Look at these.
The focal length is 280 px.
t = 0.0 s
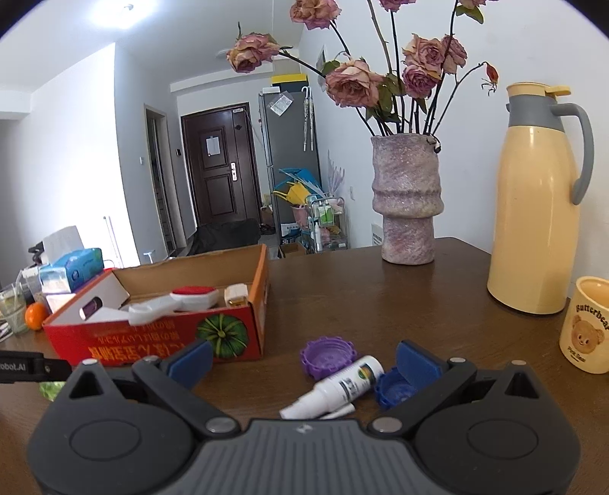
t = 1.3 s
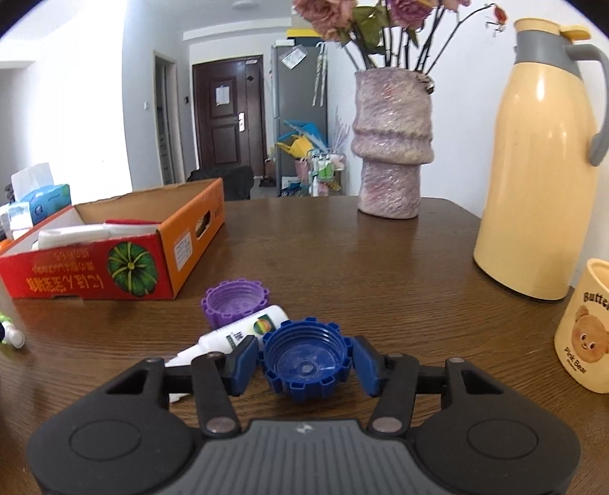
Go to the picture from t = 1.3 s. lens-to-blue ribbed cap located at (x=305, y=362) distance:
0.142 m
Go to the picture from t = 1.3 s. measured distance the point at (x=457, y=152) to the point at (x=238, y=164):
4.287 m
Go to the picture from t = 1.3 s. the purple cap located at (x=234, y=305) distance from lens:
0.216 m
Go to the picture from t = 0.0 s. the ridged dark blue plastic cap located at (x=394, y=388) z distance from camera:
0.221 m
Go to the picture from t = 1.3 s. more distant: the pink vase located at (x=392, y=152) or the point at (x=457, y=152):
the point at (x=457, y=152)
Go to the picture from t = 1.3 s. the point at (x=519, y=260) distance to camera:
0.230 m
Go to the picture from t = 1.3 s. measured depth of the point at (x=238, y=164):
4.331 m
